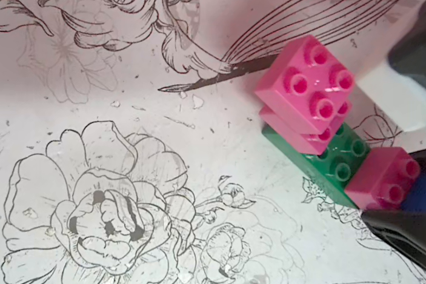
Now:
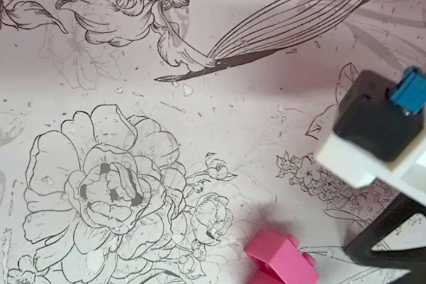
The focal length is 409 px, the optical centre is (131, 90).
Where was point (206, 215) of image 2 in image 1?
[218, 249]
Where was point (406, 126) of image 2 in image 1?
moved
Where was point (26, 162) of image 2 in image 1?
[4, 192]
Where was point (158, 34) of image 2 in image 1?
[162, 35]
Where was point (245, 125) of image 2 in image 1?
[265, 142]
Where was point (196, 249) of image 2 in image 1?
out of view
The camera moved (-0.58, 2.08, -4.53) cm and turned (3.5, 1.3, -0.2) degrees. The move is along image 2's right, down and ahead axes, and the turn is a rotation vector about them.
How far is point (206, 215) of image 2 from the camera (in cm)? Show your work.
Same point in image 1: (218, 249)
Lens distortion: small, but non-square pixels can throw off triangulation
Depth ≈ 27.2 cm
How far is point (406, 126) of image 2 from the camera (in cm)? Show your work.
Same point in image 1: it moved, so can't triangulate
Depth ≈ 19.2 cm
